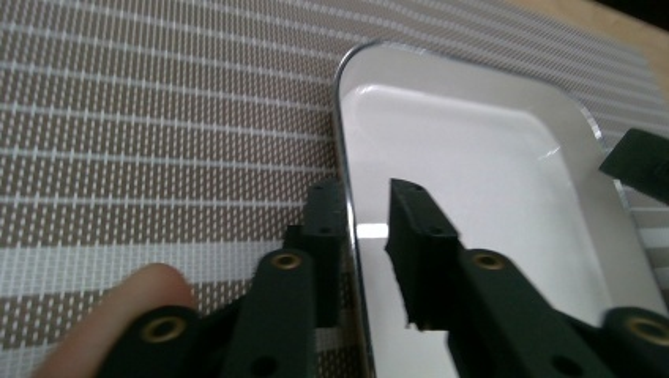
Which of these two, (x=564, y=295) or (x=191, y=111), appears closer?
(x=191, y=111)

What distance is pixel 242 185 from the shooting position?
110mm

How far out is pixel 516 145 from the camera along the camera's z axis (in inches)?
6.90

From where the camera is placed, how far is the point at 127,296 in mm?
70

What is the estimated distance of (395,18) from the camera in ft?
0.553

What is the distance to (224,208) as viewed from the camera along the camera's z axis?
0.347 feet

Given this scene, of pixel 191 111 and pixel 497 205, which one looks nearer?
pixel 191 111

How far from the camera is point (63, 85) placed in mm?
98

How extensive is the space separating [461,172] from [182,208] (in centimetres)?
11.5

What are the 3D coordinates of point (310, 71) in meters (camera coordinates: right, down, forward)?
(-0.010, -0.047, 0.136)

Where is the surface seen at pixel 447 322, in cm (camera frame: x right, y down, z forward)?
(2.5, 3.0, 7.7)

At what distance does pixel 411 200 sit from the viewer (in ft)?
0.294

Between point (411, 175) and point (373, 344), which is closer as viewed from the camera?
point (373, 344)

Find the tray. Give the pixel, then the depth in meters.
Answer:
(475, 158), 0.160 meters

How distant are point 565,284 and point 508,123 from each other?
3.26 inches

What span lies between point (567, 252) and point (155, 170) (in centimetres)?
18.4

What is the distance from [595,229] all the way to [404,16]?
0.147 m

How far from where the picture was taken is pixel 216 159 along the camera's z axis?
0.109 meters
